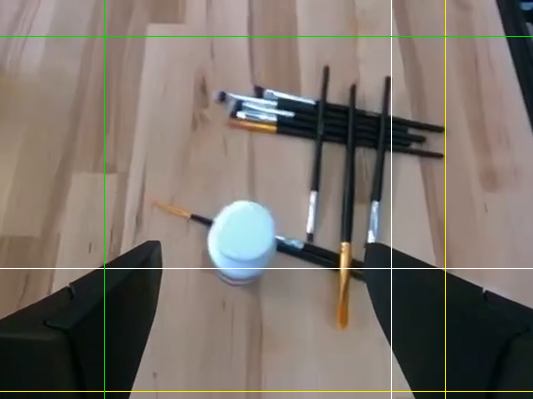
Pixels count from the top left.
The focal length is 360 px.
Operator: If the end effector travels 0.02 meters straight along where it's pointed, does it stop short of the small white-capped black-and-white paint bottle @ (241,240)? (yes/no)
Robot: yes
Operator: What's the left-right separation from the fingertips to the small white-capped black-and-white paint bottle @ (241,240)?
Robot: left by 0.006 meters
